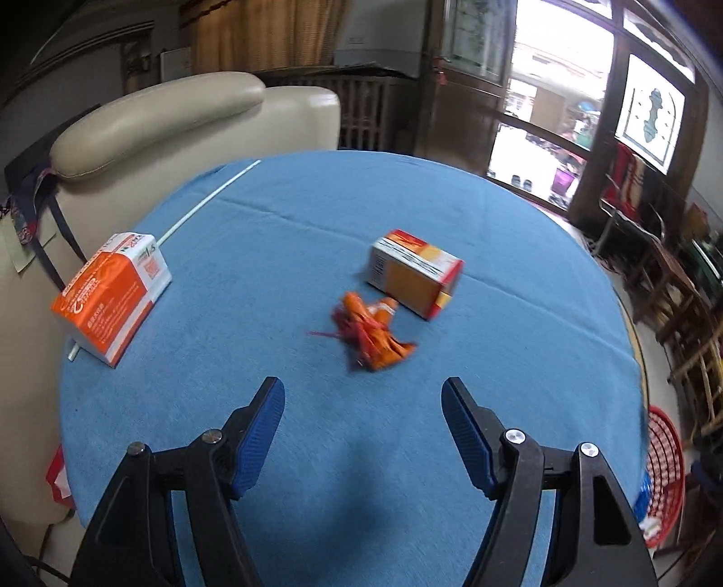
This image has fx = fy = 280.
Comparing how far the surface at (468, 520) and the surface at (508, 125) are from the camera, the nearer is the surface at (468, 520).
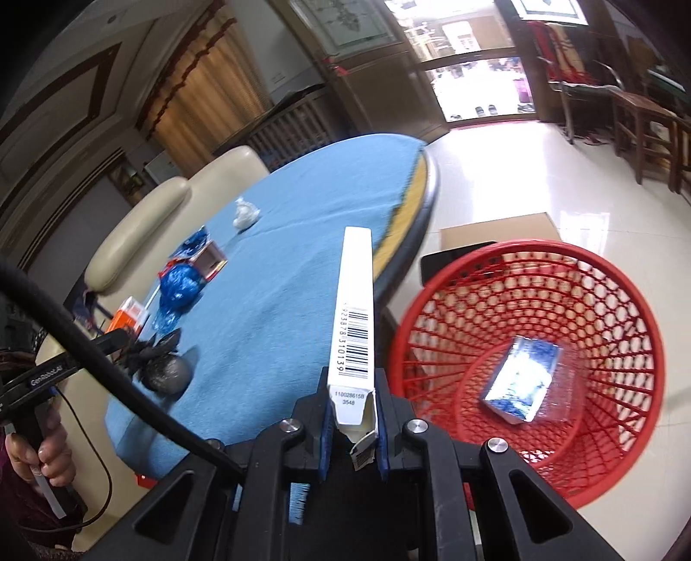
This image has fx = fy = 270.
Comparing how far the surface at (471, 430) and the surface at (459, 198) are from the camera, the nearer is the surface at (471, 430).
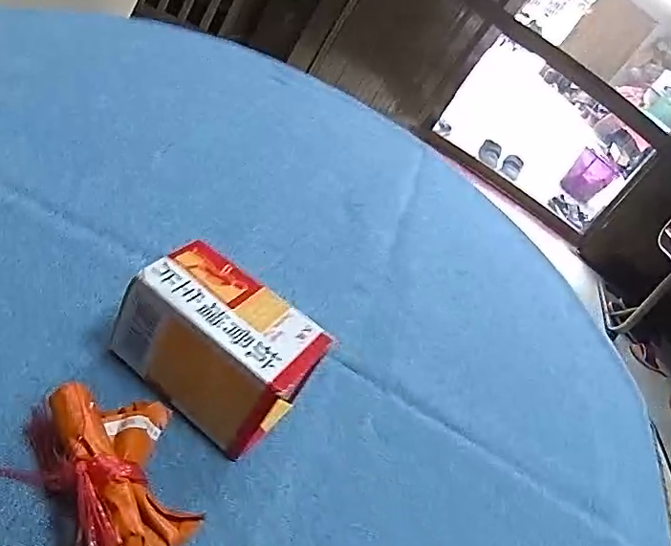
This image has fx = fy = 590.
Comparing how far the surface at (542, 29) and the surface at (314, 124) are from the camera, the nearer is the surface at (314, 124).
